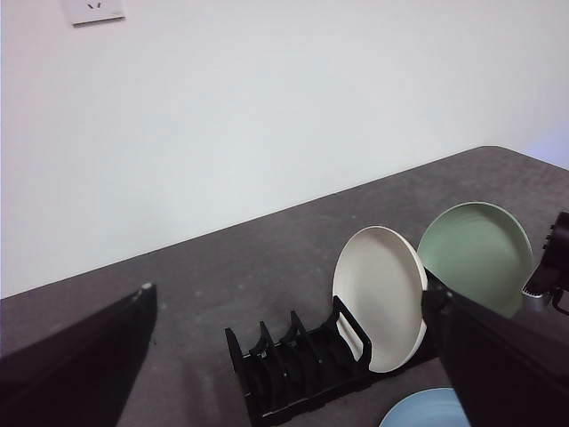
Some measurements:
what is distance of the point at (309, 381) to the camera 548 millimetres from the camera.
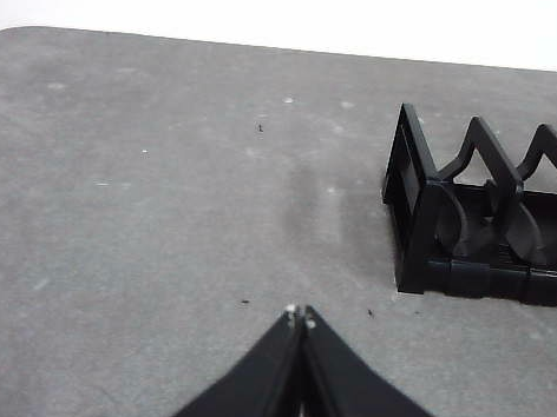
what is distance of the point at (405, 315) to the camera 309 millimetres from the camera.
